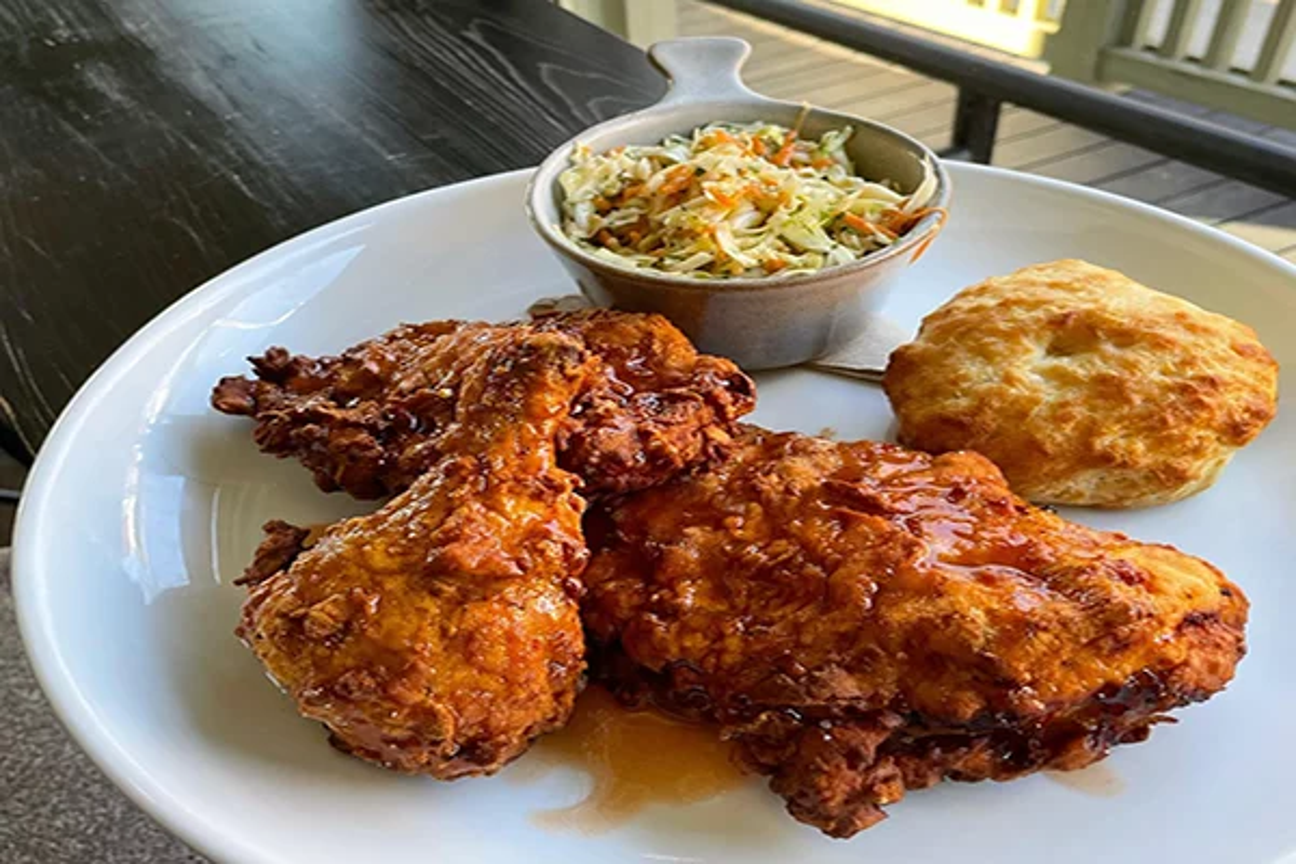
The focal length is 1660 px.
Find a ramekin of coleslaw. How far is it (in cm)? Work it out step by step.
Pixel: (739, 212)
Endpoints: (532, 182), (934, 238)
Size in the image = √((934 - 532)² + (238 - 182)²) = 406 px
Actual size ≈ 10.4 cm
Distance from the camera = focal length × actual size / size in the image = 1660 × 10.4 / 406 = 42.5 cm
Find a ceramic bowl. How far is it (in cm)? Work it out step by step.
Pixel: (744, 301)
Endpoints: (562, 145), (886, 284)
Size in the image = √((886 - 562)² + (284 - 145)²) = 353 px
Actual size ≈ 8.8 cm
Distance from the camera = focal length × actual size / size in the image = 1660 × 8.8 / 353 = 41.4 cm
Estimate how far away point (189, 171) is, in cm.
55.8
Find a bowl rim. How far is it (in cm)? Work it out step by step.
Pixel: (737, 281)
Endpoints: (525, 204), (945, 204)
Size in the image = 945 - 525 = 420 px
Actual size ≈ 10.4 cm
Distance from the camera = focal length × actual size / size in the image = 1660 × 10.4 / 420 = 41.1 cm
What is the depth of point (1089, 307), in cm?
39.4
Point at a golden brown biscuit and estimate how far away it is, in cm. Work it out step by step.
Pixel: (1085, 387)
Endpoints: (886, 370), (1275, 405)
Size in the image = √((1275 - 886)² + (405 - 370)²) = 391 px
Actual size ≈ 9.0 cm
Distance from the camera = focal length × actual size / size in the image = 1660 × 9.0 / 391 = 38.2 cm
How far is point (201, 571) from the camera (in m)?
0.378
